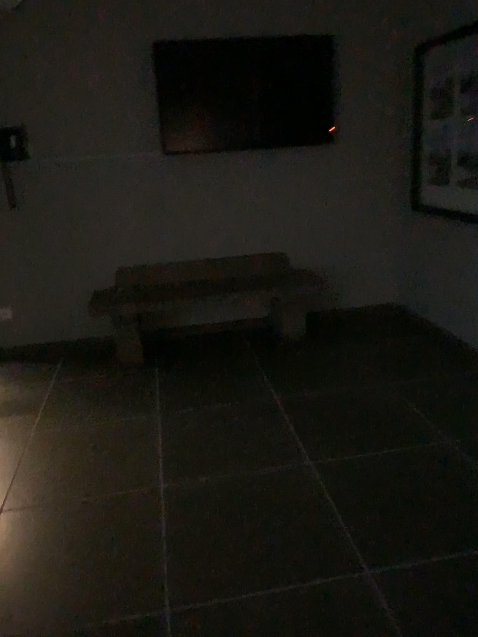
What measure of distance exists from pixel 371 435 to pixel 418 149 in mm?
2260

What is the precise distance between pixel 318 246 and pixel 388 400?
1665mm

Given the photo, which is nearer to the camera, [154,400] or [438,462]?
[438,462]

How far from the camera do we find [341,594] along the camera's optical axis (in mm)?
1730

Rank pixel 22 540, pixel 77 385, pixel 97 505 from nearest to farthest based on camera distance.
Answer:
1. pixel 22 540
2. pixel 97 505
3. pixel 77 385

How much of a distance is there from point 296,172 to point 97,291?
1782 millimetres

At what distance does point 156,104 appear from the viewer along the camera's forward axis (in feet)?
12.2

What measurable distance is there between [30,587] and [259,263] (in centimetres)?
268

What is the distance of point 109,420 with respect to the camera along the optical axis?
2973 millimetres

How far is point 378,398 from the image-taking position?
9.84 feet

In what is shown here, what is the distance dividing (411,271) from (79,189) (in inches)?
103

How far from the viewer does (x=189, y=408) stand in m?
3.05

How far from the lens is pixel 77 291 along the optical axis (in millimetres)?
4062

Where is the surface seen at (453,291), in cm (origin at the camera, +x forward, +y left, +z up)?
(360, -147, 14)

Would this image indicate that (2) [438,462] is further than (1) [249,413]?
No

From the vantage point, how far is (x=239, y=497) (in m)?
2.24

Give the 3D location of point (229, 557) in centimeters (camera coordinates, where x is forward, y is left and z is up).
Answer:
(191, 3, -89)

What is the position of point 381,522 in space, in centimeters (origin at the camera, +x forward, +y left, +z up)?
(203, -55, -81)

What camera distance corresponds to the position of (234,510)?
7.08 ft

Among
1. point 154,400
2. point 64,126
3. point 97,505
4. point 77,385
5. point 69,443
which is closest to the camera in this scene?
point 97,505

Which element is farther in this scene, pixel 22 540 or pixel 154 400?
pixel 154 400

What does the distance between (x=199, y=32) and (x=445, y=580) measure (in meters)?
3.52

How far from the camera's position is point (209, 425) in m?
2.84
